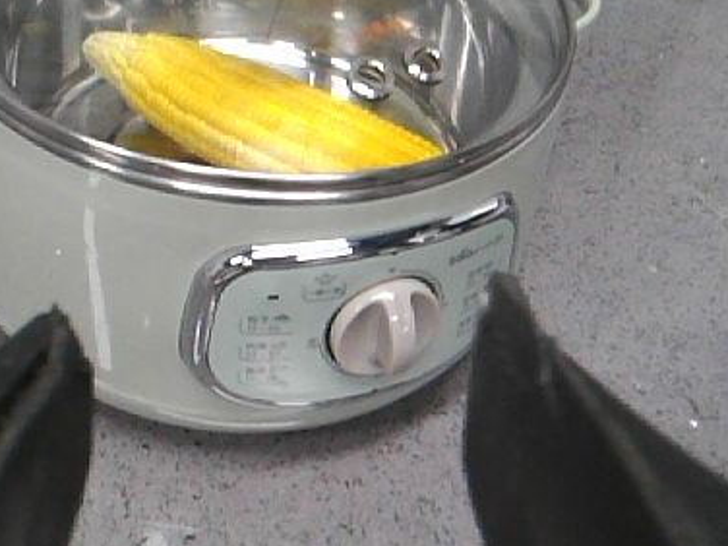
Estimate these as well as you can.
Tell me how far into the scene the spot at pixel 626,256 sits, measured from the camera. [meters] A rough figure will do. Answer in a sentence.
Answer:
Looking through the camera, the spot at pixel 626,256 is about 0.48 m away.
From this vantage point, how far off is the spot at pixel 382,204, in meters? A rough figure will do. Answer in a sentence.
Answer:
The camera is separated from the spot at pixel 382,204 by 0.29 m.
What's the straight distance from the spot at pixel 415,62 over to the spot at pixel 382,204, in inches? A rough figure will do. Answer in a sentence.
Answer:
The segment joining the spot at pixel 415,62 and the spot at pixel 382,204 has a length of 6 in.
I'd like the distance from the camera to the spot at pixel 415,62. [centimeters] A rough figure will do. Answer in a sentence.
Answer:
The distance from the camera to the spot at pixel 415,62 is 43 cm.
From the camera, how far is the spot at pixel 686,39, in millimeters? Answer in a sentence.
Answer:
From the viewpoint of this photo, the spot at pixel 686,39 is 635 mm away.
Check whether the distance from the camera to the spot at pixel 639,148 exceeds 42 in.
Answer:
No
